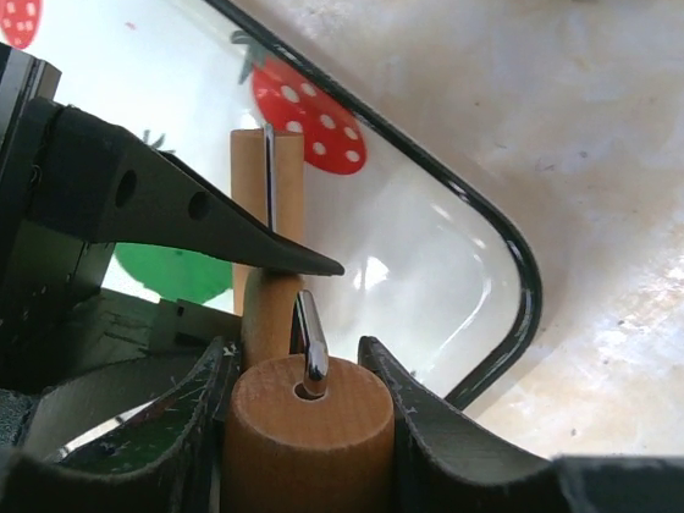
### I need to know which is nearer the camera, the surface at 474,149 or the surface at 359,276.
The surface at 474,149.

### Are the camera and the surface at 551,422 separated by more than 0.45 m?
No.

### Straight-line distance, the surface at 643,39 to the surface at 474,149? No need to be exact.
0.06 m.

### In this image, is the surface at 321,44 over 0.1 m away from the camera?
Yes.

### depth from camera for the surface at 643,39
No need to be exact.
0.18 m.

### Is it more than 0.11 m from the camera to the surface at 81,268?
Yes.

